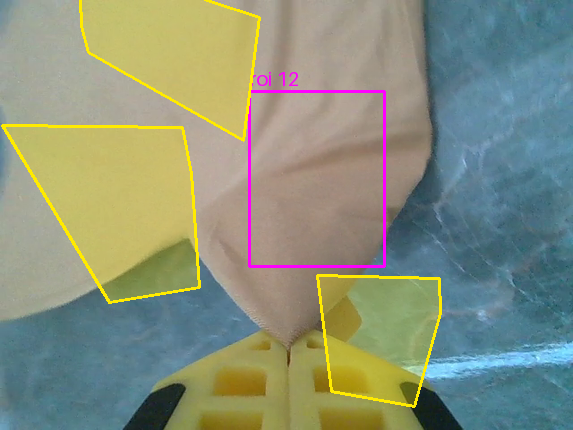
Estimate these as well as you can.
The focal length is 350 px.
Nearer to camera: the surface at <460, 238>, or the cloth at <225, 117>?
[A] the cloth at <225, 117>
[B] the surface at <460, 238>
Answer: B
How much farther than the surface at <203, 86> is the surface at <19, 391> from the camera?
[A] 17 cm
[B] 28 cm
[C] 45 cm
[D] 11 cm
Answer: B
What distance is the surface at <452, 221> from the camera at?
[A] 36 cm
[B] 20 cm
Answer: B
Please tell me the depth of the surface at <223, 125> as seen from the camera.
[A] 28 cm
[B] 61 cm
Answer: A
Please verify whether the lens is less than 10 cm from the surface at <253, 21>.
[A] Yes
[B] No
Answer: B
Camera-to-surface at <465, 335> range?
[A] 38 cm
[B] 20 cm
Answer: B
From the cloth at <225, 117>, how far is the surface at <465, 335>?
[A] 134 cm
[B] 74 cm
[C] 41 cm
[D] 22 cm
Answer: D
